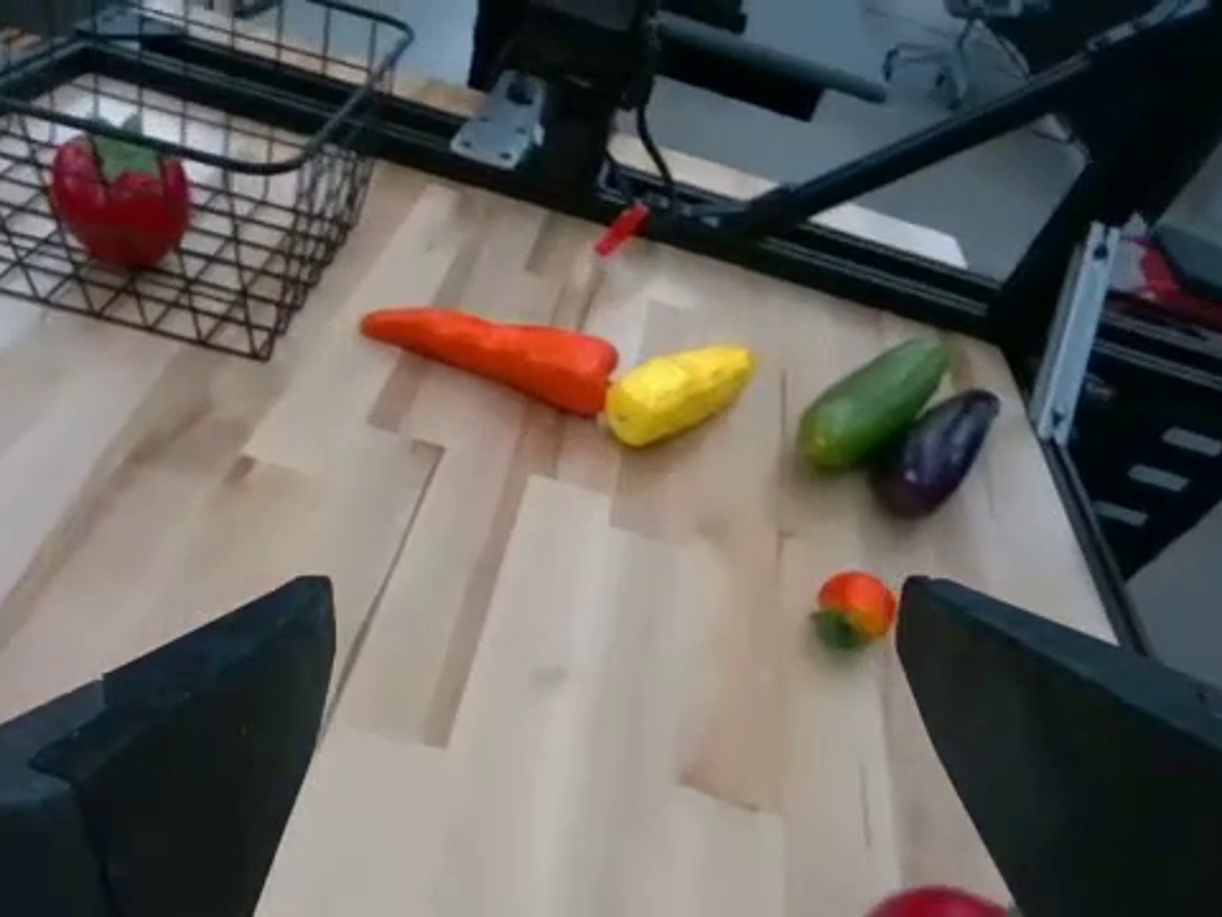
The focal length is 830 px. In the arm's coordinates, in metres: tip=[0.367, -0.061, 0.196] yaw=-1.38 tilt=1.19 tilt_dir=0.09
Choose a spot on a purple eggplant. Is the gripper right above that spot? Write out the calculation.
Purple eggplant: at (945, 444)
Where the gripper would land: below the picture
Gap right in the picture ≈ 0.255 m
Gap up in the picture ≈ 0.277 m
Picture right, in the arm's axes = (cos(yaw), sin(yaw)) = (cos(-1.38), sin(-1.38)) = (0.190, -0.982)
Picture up, in the arm's axes = (-sin(yaw), cos(yaw)) = (0.982, 0.190)
Move = gap right × picture right + gap up × picture up = 0.255 × (0.190, -0.982) + 0.277 × (0.982, 0.190) = (0.320, -0.198) m
Target = tip + move = (0.367, -0.061) + (0.320, -0.198) = (0.687, -0.259) m
Length of the move = √(0.320² + (-0.198)²) = 0.376 m
Lined up (within 0.02 m)? 0.376 ≥ 0.02, so no
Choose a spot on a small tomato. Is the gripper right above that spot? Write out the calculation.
Small tomato: at (851, 607)
Where the gripper would land: below the picture
Gap right in the picture ≈ 0.172 m
Gap up in the picture ≈ 0.160 m
Picture right, in the arm's axes = (cos(yaw), sin(yaw)) = (cos(-1.38), sin(-1.38)) = (0.190, -0.982)
Picture up, in the arm's axes = (-sin(yaw), cos(yaw)) = (0.982, 0.190)
Move = gap right × picture right + gap up × picture up = 0.172 × (0.190, -0.982) + 0.160 × (0.982, 0.190) = (0.190, -0.139) m
Target = tip + move = (0.367, -0.061) + (0.190, -0.139) = (0.557, -0.200) m
Length of the move = √(0.190² + (-0.139)²) = 0.235 m
Lined up (within 0.02 m)? 0.235 ≥ 0.02, so no
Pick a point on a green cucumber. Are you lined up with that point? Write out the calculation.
Green cucumber: at (871, 403)
Where the gripper would land: below the picture
Gap right in the picture ≈ 0.218 m
Gap up in the picture ≈ 0.300 m
Picture right, in the arm's axes = (cos(yaw), sin(yaw)) = (cos(-1.38), sin(-1.38)) = (0.190, -0.982)
Picture up, in the arm's axes = (-sin(yaw), cos(yaw)) = (0.982, 0.190)
Move = gap right × picture right + gap up × picture up = 0.218 × (0.190, -0.982) + 0.300 × (0.982, 0.190) = (0.336, -0.157) m
Target = tip + move = (0.367, -0.061) + (0.336, -0.157) = (0.703, -0.218) m
Length of the move = √(0.336² + (-0.157)²) = 0.371 m
Lined up (within 0.02 m)? 0.371 ≥ 0.02, so no
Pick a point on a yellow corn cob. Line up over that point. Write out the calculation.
Yellow corn cob: at (681, 390)
Where the gripper would land: below the picture
Gap right in the picture ≈ 0.102 m
Gap up in the picture ≈ 0.283 m
Picture right, in the arm's axes = (cos(yaw), sin(yaw)) = (cos(-1.38), sin(-1.38)) = (0.190, -0.982)
Picture up, in the arm's axes = (-sin(yaw), cos(yaw)) = (0.982, 0.190)
Move = gap right × picture right + gap up × picture up = 0.102 × (0.190, -0.982) + 0.283 × (0.982, 0.190) = (0.297, -0.046) m
Target = tip + move = (0.367, -0.061) + (0.297, -0.046) = (0.664, -0.107) m
Length of the move = √(0.297² + (-0.046)²) = 0.301 m
Lined up already (within 0.02 m)? 0.301 ≥ 0.02, so no
